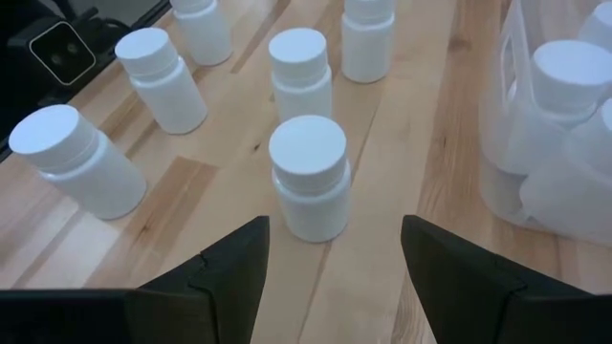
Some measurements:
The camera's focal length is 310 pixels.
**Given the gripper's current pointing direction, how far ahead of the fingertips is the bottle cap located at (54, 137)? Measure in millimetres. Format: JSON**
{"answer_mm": 59}

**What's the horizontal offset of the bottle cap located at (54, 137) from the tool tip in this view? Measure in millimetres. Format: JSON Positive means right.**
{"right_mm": -141}

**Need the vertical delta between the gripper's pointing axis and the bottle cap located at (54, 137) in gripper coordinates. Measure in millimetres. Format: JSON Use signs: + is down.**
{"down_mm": -18}

